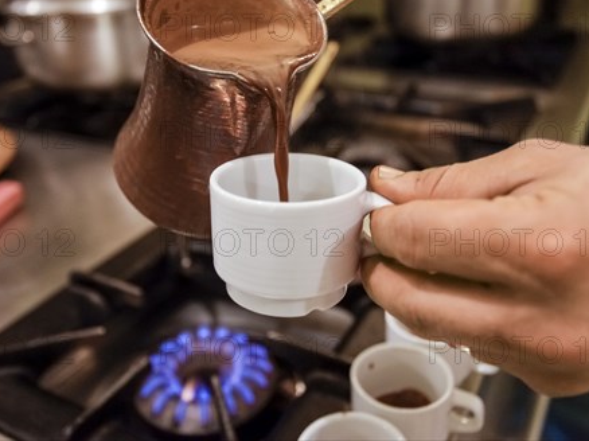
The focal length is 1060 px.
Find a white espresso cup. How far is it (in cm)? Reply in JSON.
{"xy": [288, 231], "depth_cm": 41.4}
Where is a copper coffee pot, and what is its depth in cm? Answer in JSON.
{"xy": [213, 98], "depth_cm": 46.0}
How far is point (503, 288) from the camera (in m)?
0.407
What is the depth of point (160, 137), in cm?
47.8
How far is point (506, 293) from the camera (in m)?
0.406
